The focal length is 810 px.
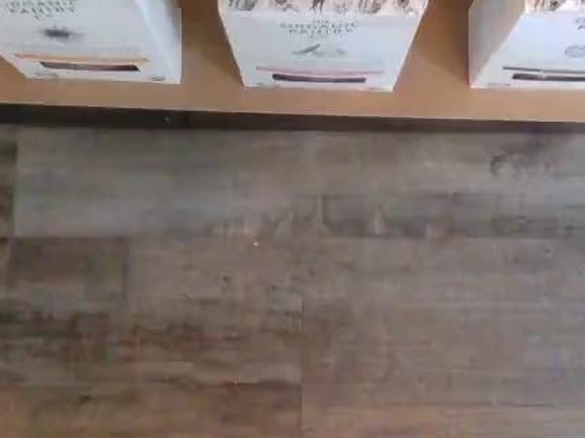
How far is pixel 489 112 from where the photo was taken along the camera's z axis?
64.8 cm

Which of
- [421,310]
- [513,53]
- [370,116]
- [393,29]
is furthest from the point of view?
[421,310]

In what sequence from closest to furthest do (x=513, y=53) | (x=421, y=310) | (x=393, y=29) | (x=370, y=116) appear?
(x=393, y=29)
(x=513, y=53)
(x=370, y=116)
(x=421, y=310)

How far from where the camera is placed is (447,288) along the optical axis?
0.700 m

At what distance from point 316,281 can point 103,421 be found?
0.209 metres

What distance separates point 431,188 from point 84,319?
12.48 inches

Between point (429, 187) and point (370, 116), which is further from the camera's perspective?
point (429, 187)

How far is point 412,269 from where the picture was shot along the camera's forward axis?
2.305 ft

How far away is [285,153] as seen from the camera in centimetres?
71.8

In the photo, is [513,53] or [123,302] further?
[123,302]

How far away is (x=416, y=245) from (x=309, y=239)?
93 mm

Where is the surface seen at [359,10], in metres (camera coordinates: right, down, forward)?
(0.039, -0.122, 0.470)

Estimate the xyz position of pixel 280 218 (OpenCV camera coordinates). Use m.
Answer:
(-0.010, -0.001, 0.710)

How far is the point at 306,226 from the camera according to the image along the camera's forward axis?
0.709 meters

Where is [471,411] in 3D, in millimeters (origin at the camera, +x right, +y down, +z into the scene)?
(152, 163, 688)

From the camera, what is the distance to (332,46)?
1.735 feet

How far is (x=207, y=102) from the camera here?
2.141 feet

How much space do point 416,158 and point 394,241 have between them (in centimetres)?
7.6

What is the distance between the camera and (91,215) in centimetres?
71.3

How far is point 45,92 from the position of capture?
25.63 inches

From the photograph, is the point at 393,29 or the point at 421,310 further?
the point at 421,310

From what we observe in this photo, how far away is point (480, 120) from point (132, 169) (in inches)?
11.97

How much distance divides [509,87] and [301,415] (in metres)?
0.320
